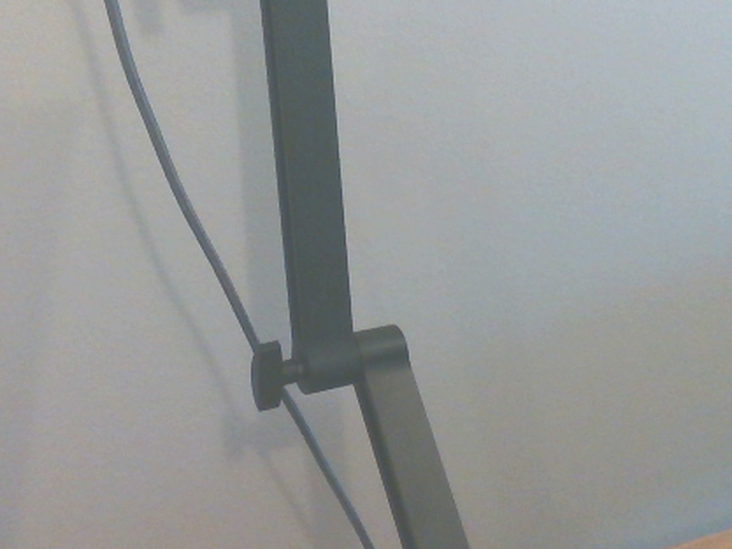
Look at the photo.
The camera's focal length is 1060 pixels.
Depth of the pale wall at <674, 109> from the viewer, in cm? 69.6 cm
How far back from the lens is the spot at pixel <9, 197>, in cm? 55.4 cm
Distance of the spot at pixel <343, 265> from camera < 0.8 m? yep
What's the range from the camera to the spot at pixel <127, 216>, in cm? 58.2 cm
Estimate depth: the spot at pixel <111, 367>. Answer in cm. 61.5 cm
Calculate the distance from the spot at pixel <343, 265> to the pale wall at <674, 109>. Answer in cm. 32.2 cm
